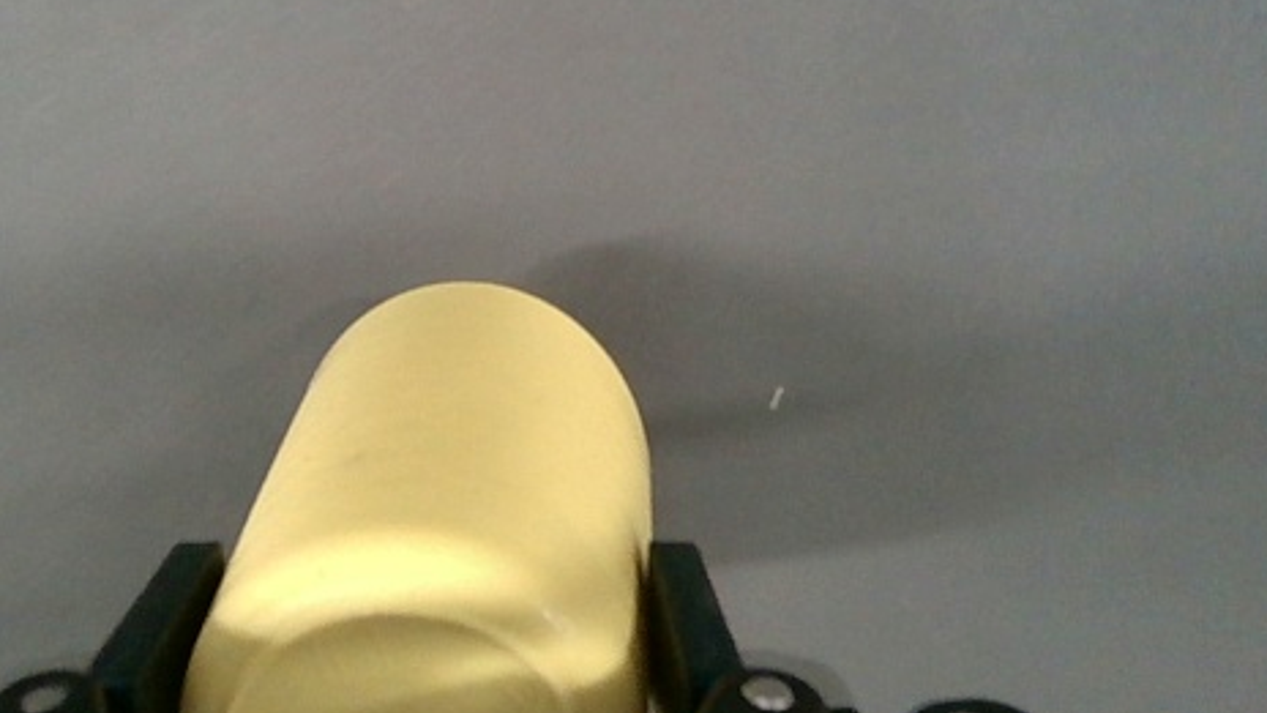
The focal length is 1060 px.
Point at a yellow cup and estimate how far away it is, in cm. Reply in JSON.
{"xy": [416, 678], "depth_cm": 12.2}
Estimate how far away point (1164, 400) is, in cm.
23.7
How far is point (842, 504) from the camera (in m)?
0.250
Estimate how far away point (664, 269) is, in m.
0.240
